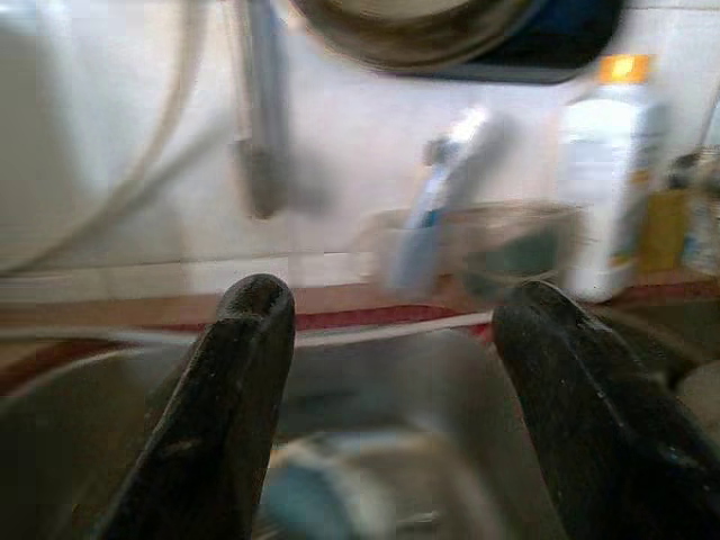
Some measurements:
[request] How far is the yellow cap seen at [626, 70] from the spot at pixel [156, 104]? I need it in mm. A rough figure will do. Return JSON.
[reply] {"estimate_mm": 409}
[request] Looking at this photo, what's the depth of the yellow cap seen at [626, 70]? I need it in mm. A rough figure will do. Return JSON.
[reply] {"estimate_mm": 389}
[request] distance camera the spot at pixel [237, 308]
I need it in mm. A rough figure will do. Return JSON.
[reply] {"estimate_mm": 87}
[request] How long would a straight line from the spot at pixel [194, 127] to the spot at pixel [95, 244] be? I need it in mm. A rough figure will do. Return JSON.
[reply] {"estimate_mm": 152}
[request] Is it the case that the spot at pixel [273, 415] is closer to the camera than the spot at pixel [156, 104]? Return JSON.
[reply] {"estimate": true}
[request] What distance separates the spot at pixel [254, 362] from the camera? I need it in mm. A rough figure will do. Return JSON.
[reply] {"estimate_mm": 72}
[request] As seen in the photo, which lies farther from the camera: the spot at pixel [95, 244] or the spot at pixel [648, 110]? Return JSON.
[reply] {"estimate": "spot at pixel [95, 244]"}
